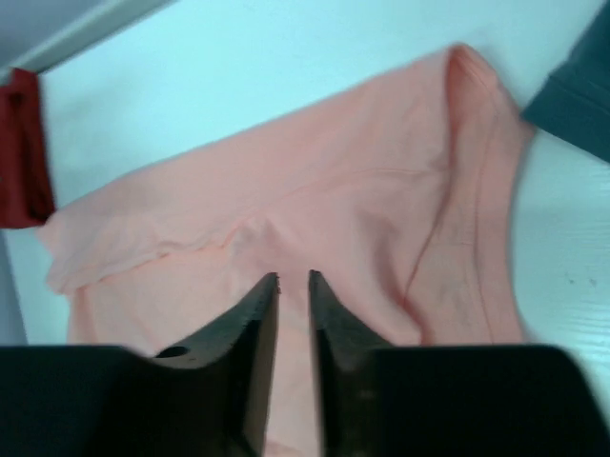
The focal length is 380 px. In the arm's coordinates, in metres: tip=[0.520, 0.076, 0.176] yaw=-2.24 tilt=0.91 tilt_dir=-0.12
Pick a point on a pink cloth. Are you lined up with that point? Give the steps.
Pink cloth: pixel (376, 188)
Going straight down, the gripper lands at: (411, 236)
Offset right in the image ≈ -0.028 m
Offset up in the image ≈ 0.034 m
Image right, in the arm's axes = (cos(yaw), sin(yaw)) = (cos(-2.24), sin(-2.24)) = (-0.620, -0.784)
Image up, in the arm's axes = (-sin(yaw), cos(yaw)) = (0.784, -0.620)
Move = offset right × image right + offset up × image up = -0.028 × (-0.620, -0.784) + 0.034 × (0.784, -0.620) = (0.044, 0.001) m
New position = tip + move = (0.520, 0.076) + (0.044, 0.001) = (0.564, 0.077) m
Length of the move = √(0.044² + 0.001²) = 0.044 m
Lined up (within 0.02 m)? 0.044 ≥ 0.02, so no
